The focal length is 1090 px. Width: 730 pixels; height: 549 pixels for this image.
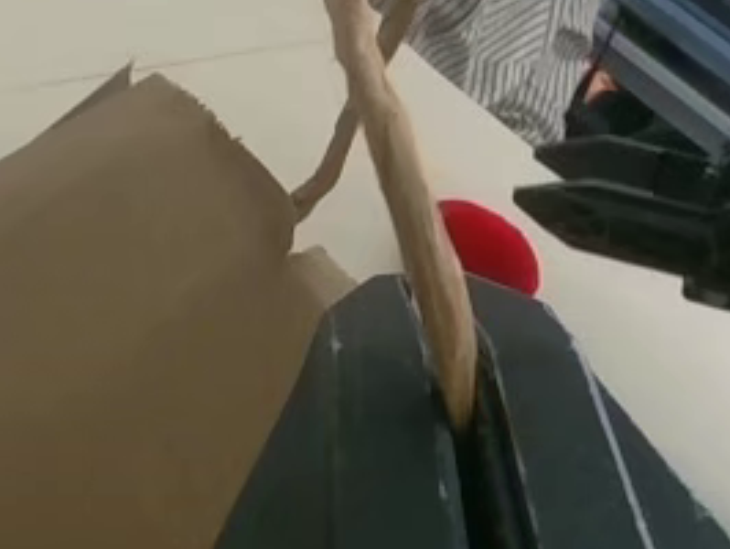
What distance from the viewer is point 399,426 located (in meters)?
0.067

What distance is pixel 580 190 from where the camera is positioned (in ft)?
1.301

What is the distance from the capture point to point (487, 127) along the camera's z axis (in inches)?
28.82

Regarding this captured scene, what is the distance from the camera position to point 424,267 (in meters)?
0.075

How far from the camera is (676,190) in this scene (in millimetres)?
401

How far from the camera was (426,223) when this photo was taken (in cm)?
7.7

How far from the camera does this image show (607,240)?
399mm
